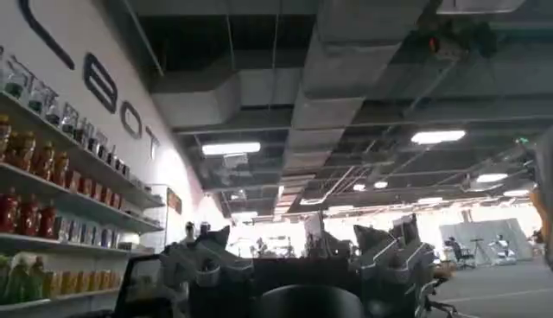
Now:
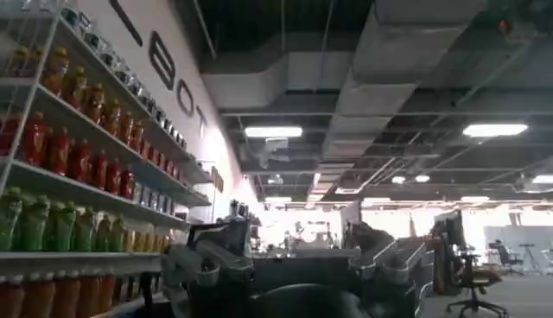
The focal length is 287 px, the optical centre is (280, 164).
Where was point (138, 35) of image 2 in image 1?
[69, 58]
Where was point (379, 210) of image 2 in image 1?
[345, 217]
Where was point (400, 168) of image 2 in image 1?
[360, 175]
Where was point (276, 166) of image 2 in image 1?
[238, 182]
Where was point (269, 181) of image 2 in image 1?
[232, 197]
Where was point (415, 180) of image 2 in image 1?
[374, 186]
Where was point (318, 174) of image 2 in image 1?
[282, 186]
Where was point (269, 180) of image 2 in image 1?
[232, 196]
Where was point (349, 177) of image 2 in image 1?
[312, 188]
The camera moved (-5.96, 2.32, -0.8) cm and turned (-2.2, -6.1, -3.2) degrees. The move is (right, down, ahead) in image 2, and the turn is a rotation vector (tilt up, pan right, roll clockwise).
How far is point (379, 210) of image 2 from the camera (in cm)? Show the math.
Match in image 1: (345, 217)
Lens distortion: small
Corrected for the turn = (345, 217) rotated by (2.2, 6.1, 3.2) degrees = (375, 212)
Parallax in x = 375 - 379 = -4 px, too small to triangulate
Depth ≈ 198.2 cm
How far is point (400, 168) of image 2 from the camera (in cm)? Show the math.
Match in image 1: (360, 175)
Lens distortion: small
Corrected for the turn = (360, 175) rotated by (2.2, 6.1, 3.2) degrees = (393, 170)
Parallax in x = 393 - 400 = -7 px, too small to triangulate
Depth ≈ 201.6 cm
